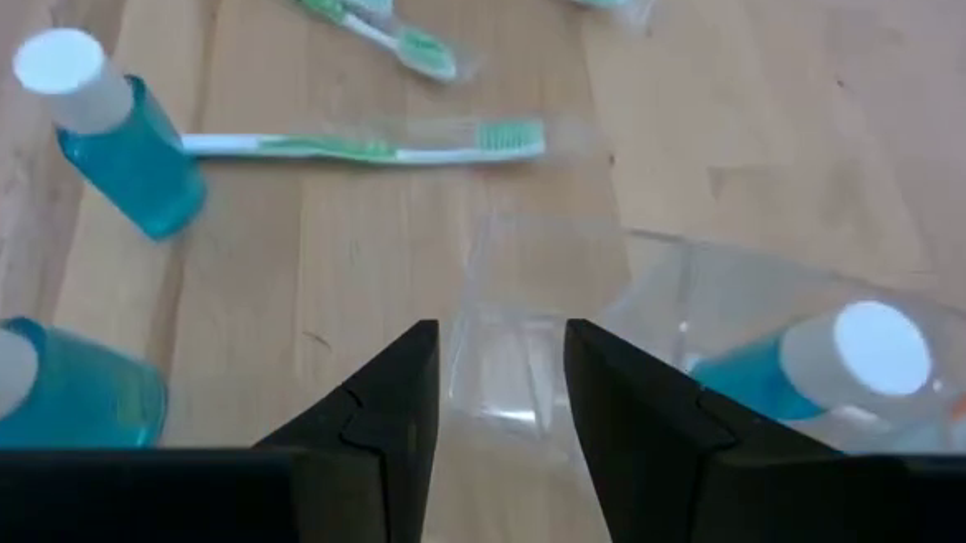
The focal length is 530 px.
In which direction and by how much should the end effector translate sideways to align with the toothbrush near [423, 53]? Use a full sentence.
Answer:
The lateral offset of the toothbrush near [423, 53] from the gripper fingertips is 2.4 cm left.
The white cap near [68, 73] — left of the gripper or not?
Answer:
Yes
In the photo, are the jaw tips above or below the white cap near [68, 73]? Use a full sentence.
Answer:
The jaw tips appear below the white cap near [68, 73] in the photo.
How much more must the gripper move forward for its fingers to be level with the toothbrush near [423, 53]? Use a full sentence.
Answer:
To be level with the toothbrush near [423, 53], the gripper must still advance 17.1 cm.
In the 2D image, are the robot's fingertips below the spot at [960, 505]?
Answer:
No.
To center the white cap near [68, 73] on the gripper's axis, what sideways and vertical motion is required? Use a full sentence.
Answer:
To center the white cap near [68, 73] on the tool axis, the gripper moves 11.6 cm left and 5.0 cm up.
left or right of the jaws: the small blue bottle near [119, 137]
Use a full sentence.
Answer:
To grasp the small blue bottle near [119, 137], the jaws have to slide left.
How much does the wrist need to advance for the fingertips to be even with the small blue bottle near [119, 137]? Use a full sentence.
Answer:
Counting only the direction the gripper points, the small blue bottle near [119, 137] is ahead of the jaw tips by 7.0 cm.
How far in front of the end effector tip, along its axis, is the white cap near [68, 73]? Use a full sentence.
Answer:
Along the tool axis, the white cap near [68, 73] sits beyond the tool tip by 5.6 cm.
